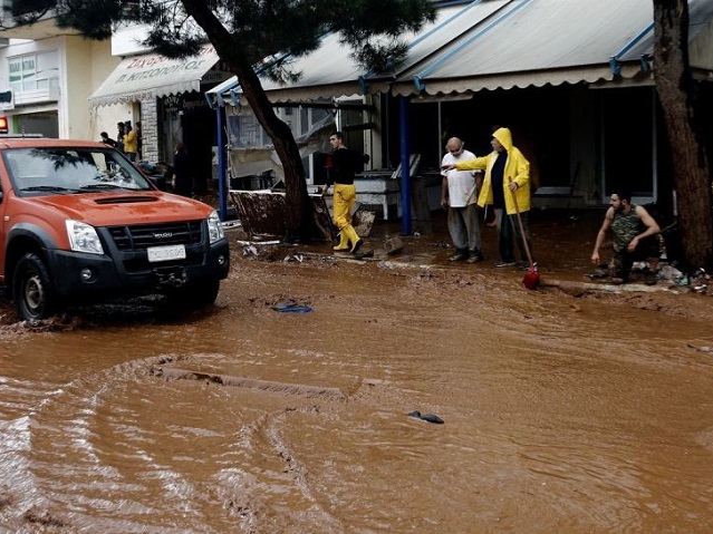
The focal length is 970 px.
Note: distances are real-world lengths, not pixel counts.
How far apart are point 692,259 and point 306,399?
6068mm

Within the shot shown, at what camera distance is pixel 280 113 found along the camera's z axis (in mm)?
21114

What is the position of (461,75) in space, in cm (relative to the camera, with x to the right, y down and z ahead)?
(140, -257, 1300)

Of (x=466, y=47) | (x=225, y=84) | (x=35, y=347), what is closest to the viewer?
(x=35, y=347)

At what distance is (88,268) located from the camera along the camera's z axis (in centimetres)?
834

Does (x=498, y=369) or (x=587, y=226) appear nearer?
(x=498, y=369)

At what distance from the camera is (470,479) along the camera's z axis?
15.7 ft

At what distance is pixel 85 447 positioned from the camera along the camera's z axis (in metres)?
5.36

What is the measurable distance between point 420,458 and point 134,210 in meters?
4.66

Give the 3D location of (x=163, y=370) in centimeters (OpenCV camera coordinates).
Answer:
(-141, 76, 707)

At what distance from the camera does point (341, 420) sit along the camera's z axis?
5.79 metres

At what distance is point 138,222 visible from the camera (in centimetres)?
859

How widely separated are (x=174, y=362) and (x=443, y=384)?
2.11 m

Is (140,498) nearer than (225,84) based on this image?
Yes

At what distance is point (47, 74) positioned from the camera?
97.3ft

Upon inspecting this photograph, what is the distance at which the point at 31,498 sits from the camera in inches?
181

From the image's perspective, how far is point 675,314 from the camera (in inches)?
365

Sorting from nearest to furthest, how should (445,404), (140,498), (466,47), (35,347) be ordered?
(140,498), (445,404), (35,347), (466,47)

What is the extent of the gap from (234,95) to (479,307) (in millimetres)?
8015

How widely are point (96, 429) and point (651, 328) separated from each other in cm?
511

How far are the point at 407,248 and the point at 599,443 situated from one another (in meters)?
8.91

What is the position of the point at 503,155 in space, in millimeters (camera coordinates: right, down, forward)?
(1809, -1371, 11956)

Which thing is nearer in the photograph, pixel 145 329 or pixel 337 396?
pixel 337 396
